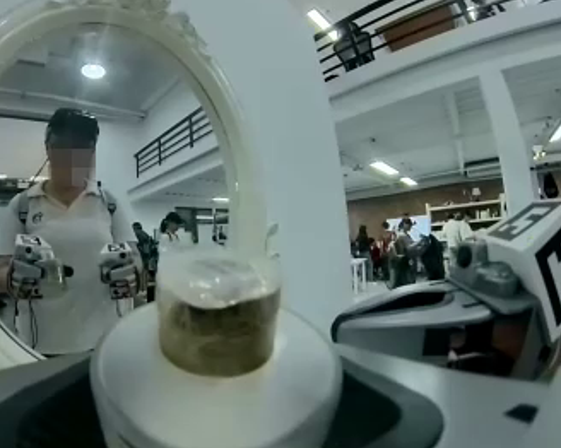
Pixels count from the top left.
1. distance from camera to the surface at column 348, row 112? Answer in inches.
Looks like 105.4 inches.
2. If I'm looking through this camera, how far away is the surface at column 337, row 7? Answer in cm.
About 368.2 centimeters from the camera.
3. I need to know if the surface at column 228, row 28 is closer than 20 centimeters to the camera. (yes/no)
No
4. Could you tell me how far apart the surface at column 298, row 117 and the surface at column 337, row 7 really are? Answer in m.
It's about 4.535 meters.
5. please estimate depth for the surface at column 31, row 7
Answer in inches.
Depth: 6.8 inches.
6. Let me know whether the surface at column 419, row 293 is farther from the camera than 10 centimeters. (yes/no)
Yes
